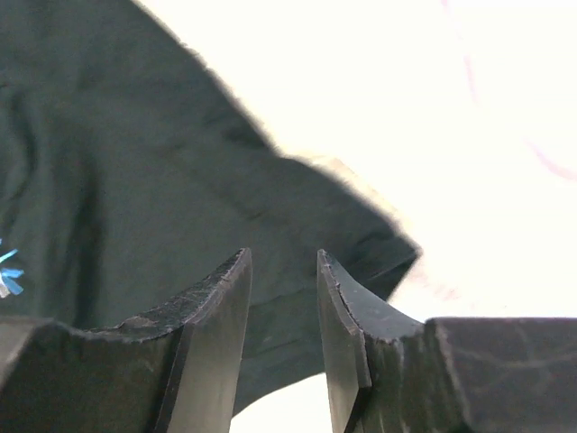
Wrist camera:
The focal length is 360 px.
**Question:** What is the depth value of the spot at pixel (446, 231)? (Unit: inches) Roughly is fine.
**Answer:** The spot at pixel (446, 231) sits about 7 inches away.

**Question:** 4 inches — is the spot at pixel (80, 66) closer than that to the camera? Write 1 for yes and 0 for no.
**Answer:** 0

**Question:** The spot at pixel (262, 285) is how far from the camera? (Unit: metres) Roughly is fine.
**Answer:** I'd estimate 0.23 metres.

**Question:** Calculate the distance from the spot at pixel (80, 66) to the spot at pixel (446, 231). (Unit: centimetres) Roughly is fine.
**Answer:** Best guess: 24 centimetres.

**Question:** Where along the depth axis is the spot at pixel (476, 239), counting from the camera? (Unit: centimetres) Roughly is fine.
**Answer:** 18 centimetres, roughly.

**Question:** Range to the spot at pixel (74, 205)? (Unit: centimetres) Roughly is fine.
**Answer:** 25 centimetres from the camera.

